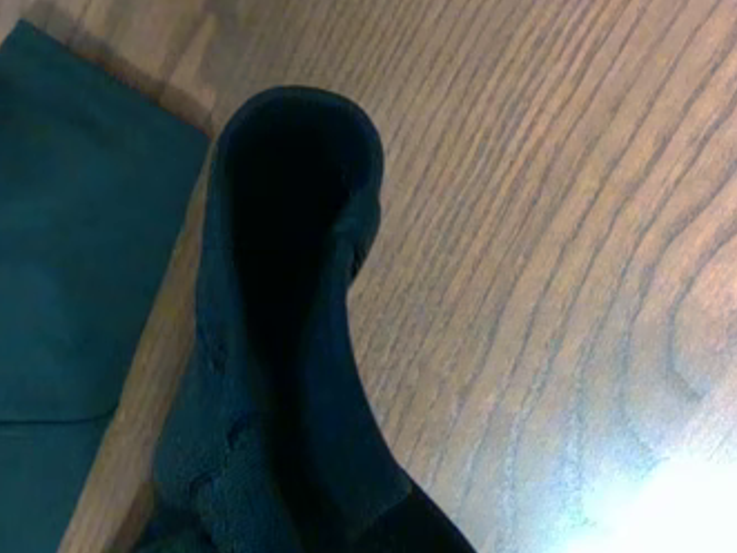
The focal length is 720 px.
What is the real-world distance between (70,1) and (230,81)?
0.227 feet

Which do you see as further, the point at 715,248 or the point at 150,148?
the point at 150,148

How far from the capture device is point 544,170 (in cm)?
23.0

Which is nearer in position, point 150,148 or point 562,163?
point 562,163

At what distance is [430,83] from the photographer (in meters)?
0.23

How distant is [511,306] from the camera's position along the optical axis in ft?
0.76

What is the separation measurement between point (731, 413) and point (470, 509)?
8.2cm

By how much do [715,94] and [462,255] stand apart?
8.4 centimetres

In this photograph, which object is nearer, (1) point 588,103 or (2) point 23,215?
(1) point 588,103

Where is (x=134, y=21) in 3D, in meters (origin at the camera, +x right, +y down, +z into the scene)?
(-0.082, -0.090, 0.249)

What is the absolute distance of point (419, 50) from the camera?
23.4 cm

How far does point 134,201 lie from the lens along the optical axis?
0.825 feet

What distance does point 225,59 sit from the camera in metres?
0.24

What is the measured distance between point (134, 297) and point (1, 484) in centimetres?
9.5

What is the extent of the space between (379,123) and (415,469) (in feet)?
0.37

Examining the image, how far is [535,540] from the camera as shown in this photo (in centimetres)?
23.4

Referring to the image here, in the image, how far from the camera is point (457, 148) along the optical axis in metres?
0.23

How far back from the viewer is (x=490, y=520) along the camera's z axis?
0.773 feet

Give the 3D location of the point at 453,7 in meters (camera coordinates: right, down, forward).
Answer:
(0.025, -0.083, 0.233)

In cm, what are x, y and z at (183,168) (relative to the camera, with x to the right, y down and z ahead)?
(-6.5, -3.8, 24.8)

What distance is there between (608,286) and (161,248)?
0.484 ft
